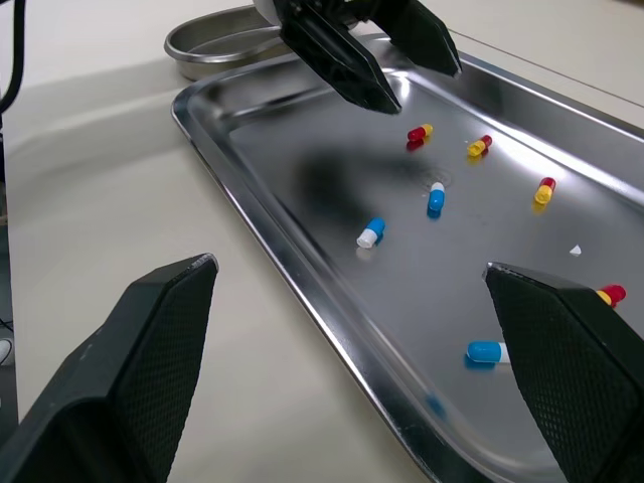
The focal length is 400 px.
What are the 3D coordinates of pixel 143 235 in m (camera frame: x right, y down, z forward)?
(-0.092, -0.005, 0.204)

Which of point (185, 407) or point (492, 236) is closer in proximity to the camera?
point (185, 407)

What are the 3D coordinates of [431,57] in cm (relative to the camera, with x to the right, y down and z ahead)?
(7.0, -11.9, 24.5)

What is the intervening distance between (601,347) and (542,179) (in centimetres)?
18.1

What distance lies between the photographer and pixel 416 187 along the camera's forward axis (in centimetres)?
22.5

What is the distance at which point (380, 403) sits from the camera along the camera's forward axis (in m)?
0.118

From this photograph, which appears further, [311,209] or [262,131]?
[262,131]

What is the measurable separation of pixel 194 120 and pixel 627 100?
12.09 inches

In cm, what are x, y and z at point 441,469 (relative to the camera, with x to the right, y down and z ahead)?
(3.3, 6.0, 10.5)

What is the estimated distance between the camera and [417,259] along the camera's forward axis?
0.616 feet

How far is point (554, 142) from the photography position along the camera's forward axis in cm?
23.9

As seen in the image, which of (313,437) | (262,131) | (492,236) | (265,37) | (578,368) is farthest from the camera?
(265,37)

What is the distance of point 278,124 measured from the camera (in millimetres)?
276

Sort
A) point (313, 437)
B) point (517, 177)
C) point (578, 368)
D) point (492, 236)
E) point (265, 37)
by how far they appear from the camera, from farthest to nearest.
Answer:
point (265, 37), point (517, 177), point (492, 236), point (313, 437), point (578, 368)

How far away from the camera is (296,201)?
218 mm

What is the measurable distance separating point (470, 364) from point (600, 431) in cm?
8.8

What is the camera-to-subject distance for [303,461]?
0.127 meters

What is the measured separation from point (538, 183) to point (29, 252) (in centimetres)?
27.9

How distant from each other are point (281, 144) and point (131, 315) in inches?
8.19

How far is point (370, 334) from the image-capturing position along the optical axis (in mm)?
160

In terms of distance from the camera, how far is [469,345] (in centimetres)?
15.1

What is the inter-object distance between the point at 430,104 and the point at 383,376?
0.229m

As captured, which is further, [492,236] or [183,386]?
[492,236]
